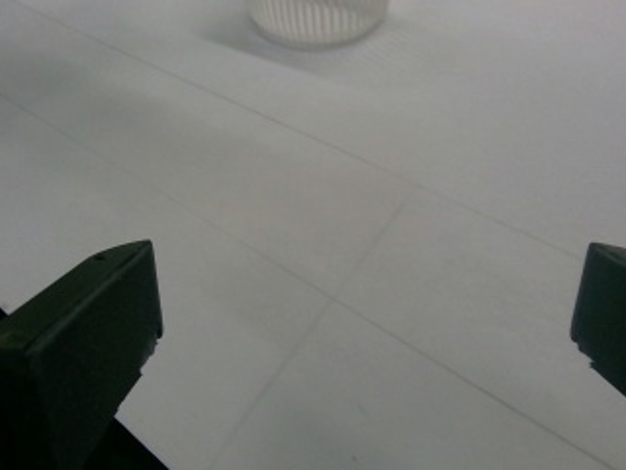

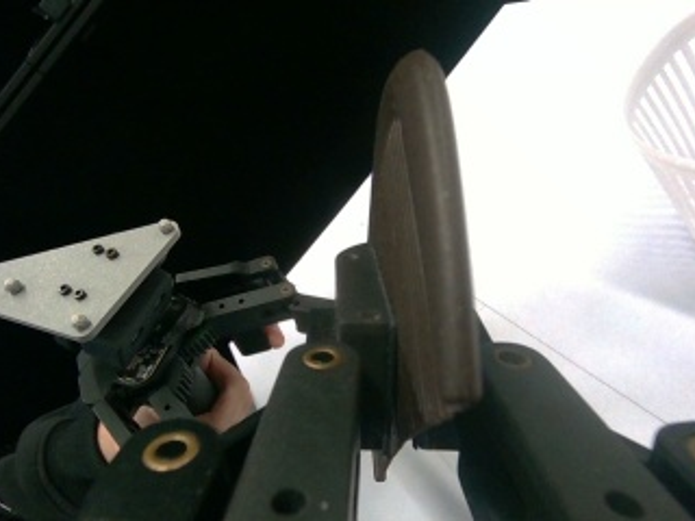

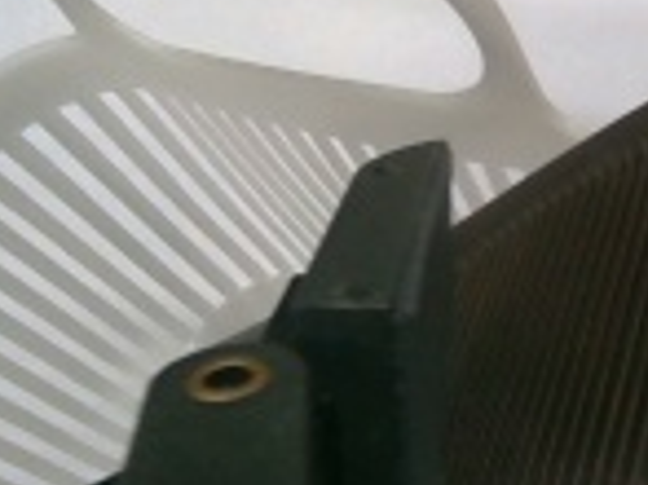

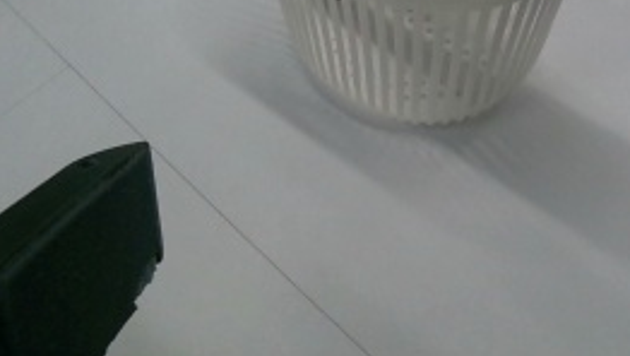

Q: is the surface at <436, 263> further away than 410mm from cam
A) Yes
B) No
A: B)
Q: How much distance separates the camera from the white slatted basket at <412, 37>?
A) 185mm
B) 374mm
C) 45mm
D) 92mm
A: A)
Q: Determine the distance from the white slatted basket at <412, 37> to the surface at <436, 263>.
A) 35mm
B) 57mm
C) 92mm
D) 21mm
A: C)
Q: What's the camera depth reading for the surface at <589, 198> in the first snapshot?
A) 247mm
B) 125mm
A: A)
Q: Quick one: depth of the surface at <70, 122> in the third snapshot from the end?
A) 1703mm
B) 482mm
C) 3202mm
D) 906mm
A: D)
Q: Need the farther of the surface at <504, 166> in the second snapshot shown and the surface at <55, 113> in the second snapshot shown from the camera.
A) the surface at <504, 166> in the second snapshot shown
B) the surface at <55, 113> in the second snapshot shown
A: B)
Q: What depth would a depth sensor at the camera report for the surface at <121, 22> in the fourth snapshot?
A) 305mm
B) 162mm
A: A)
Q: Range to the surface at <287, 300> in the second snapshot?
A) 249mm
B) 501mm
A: A)
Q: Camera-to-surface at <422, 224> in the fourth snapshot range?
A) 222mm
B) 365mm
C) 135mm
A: A)
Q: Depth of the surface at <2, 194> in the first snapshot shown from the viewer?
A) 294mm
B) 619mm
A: A)
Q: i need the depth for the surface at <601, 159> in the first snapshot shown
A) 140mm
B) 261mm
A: B)
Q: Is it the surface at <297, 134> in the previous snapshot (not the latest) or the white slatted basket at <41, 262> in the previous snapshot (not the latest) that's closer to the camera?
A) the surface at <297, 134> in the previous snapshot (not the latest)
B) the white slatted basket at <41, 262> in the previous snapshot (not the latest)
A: A)
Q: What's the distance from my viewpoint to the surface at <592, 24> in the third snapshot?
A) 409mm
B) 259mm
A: B)
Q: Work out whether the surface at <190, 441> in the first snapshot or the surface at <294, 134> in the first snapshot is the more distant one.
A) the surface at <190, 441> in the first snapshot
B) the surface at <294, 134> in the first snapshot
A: B)
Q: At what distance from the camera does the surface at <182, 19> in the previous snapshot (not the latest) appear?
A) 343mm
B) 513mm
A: A)
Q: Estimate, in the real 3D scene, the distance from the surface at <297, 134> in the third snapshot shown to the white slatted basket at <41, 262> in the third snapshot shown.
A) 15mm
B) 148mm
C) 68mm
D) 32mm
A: C)
